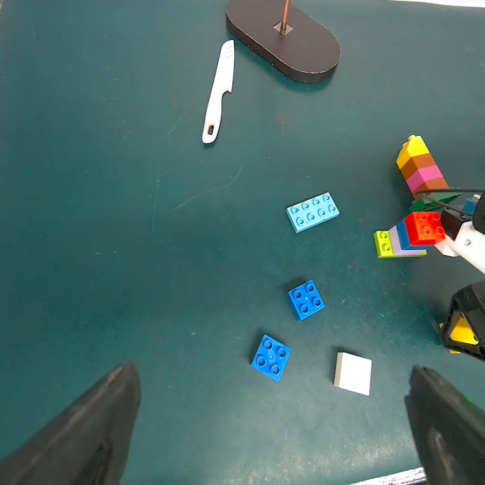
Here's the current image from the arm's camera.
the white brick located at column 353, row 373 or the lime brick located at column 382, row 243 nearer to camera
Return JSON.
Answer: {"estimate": "white brick"}
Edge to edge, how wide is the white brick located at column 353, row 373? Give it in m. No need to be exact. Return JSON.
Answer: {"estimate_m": 0.04}
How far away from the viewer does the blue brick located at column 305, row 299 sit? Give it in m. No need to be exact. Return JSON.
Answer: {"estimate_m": 0.32}
